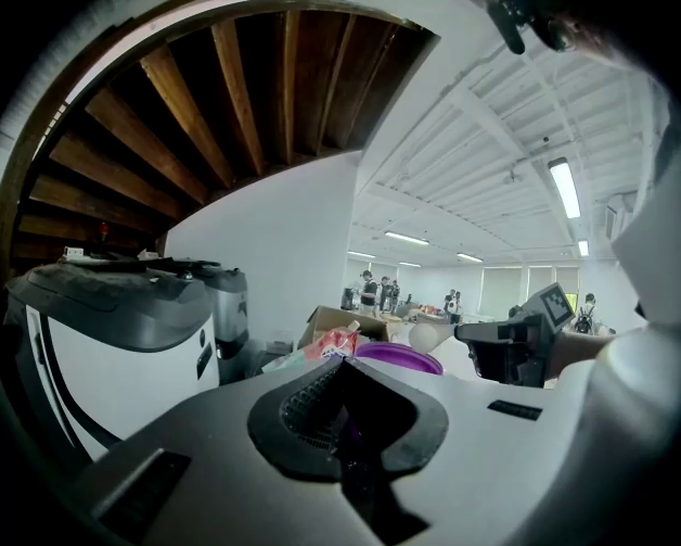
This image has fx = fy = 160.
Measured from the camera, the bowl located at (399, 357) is 1.1 ft away.
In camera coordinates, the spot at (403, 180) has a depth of 6.7 ft.
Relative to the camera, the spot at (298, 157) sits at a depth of 4.3 ft.
